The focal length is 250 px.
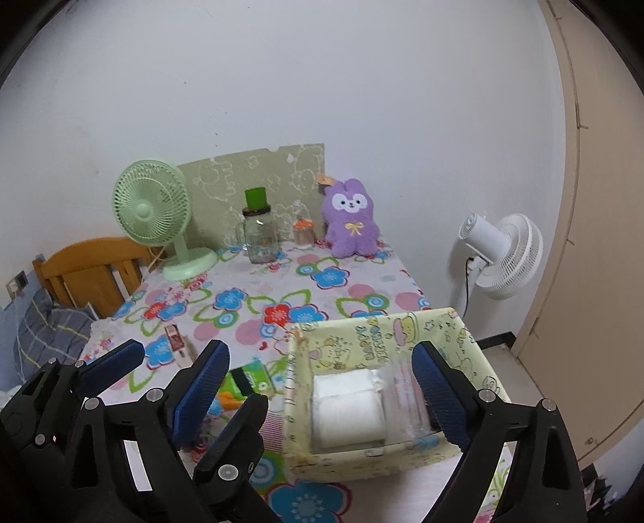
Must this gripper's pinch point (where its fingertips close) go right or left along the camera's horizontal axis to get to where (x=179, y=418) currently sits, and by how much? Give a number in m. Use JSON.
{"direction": "left", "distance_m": 0.046}

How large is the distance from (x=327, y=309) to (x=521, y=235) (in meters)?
0.60

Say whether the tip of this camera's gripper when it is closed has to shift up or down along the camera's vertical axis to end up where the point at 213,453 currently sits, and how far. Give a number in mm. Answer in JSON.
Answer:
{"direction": "down", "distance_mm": 24}

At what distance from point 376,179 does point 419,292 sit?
0.37 m

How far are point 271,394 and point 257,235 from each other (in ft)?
1.28

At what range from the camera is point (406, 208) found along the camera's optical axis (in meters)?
0.72

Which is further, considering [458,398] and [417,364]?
[417,364]

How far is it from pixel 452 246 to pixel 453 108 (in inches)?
18.92

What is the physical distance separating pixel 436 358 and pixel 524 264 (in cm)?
64.5

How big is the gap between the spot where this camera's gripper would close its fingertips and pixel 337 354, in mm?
164

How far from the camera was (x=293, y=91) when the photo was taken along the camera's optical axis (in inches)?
20.81

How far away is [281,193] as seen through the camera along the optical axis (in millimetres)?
674

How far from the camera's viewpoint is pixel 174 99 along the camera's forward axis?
19.24 inches

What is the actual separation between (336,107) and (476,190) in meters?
0.53

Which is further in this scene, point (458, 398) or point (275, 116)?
point (275, 116)

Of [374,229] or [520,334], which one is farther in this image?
[520,334]

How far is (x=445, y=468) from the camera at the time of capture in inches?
7.09

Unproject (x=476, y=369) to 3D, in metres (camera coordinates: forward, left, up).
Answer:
(0.201, -0.158, -0.095)

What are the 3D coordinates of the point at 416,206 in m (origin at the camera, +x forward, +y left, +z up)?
(0.714, -0.301, 0.216)

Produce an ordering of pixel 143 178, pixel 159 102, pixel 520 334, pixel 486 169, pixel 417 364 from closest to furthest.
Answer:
pixel 417 364 → pixel 143 178 → pixel 159 102 → pixel 486 169 → pixel 520 334

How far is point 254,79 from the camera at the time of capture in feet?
1.64

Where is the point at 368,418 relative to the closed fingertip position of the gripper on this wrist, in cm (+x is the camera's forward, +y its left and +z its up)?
(9.7, -5.0, -11.3)

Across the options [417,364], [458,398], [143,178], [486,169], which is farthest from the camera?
[486,169]

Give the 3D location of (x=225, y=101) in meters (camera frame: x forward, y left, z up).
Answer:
(0.522, 0.260, 0.479)

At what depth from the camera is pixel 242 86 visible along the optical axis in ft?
1.66

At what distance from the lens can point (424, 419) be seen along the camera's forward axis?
205 mm

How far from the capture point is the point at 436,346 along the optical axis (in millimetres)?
285
